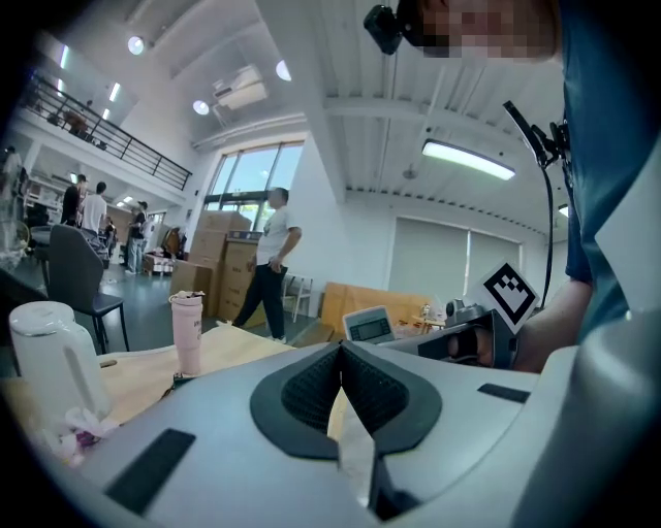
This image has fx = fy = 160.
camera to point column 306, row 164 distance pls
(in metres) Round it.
3.3 m
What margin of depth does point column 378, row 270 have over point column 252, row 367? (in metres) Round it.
2.9 m
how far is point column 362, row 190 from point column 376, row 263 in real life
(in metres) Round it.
1.6 m
